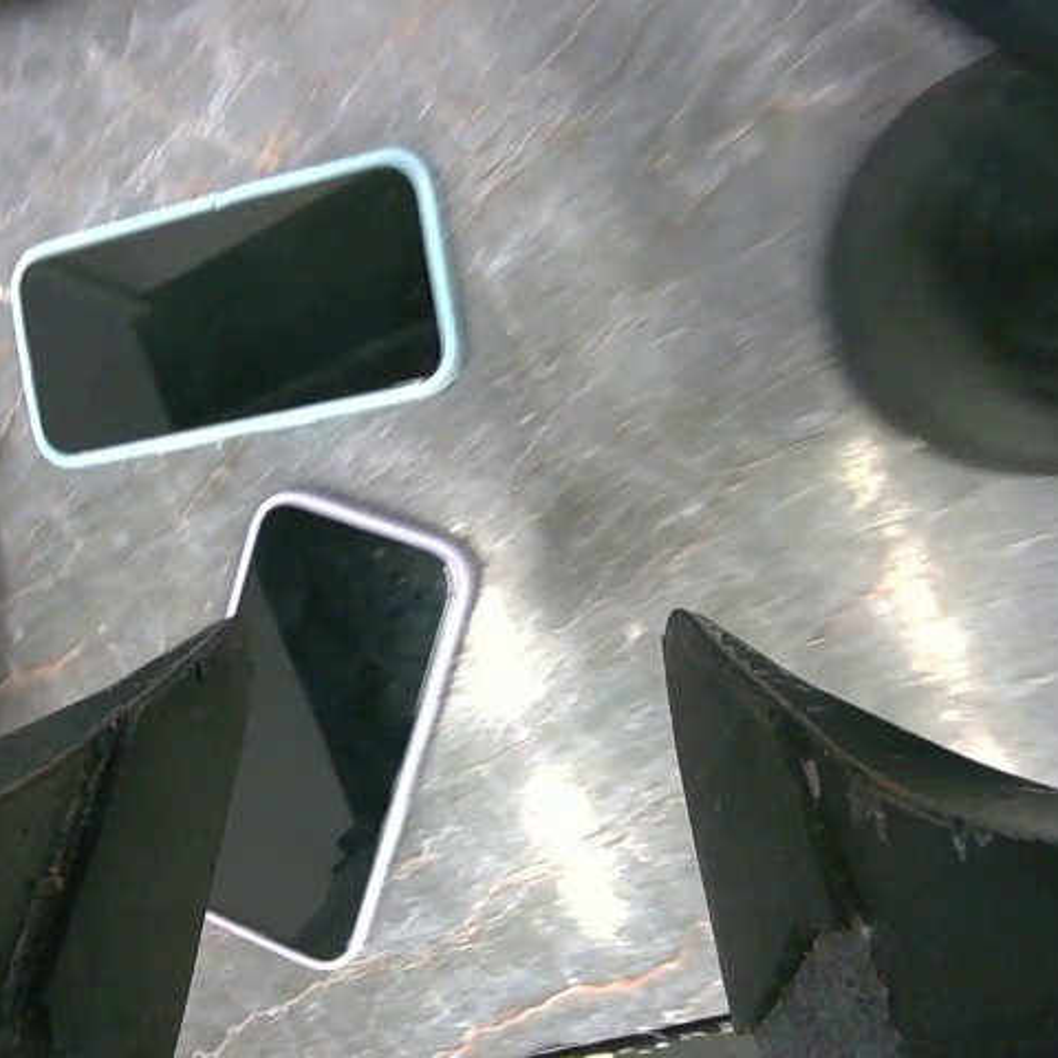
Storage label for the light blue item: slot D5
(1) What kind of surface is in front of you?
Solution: A grey, marble-patterned surface
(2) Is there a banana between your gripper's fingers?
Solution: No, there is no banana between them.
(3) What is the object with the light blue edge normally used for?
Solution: It looks like a smartphone, which is used for calls, messages and apps.
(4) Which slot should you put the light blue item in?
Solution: Slot D5
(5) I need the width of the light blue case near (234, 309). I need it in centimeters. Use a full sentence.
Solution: The physical width of the light blue case near (234, 309) comes out to 7.8 centimeters.
